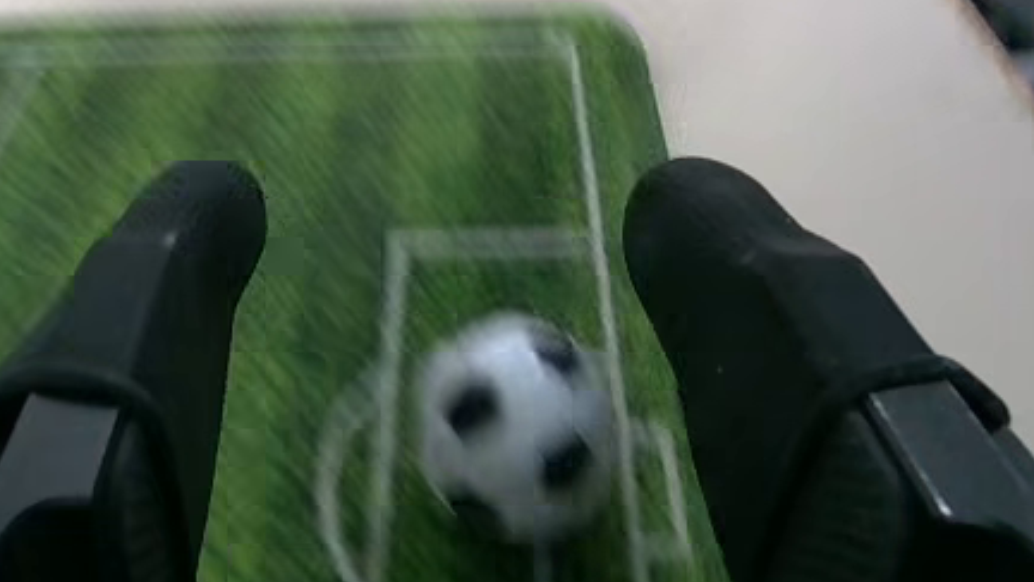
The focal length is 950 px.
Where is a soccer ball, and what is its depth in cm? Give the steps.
Position in the image: (515, 417)
Edges: (511, 314), (521, 541)
Span in the image = √((521 − 511)² + (541 − 314)²) = 227 px
Real span ≈ 2.6 cm
Depth = focal length × real span / span in the image = 950 × 2.6 / 227 = 10.9 cm
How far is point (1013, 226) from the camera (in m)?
0.13
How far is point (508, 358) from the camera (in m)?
0.11
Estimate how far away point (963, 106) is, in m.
0.15
